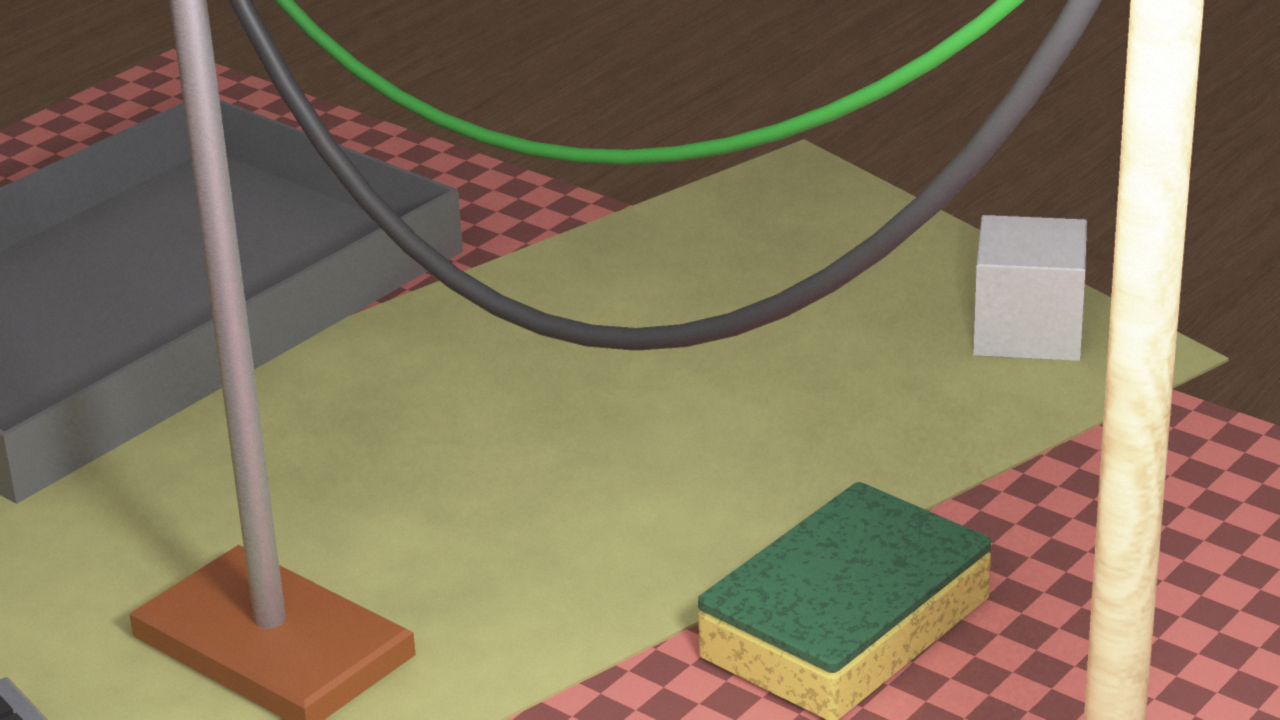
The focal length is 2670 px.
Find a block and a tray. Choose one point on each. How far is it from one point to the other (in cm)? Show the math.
Block: pixel (1030, 288), depth ≈ 120.2 cm
Tray: pixel (145, 282), depth ≈ 130.6 cm
Difference in the image plane ≈ 41.8 cm
Depth difference = 130.6 - 120.2 = 10.4 cm
Total distance = √(difference in the image plane² + depth difference²) = √(41.8² + 10.4²) = 43.1 cm
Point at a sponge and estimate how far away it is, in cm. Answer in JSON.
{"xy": [844, 599], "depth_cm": 101.9}
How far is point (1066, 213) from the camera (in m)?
2.773
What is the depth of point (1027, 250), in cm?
121.0
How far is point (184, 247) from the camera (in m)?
1.336
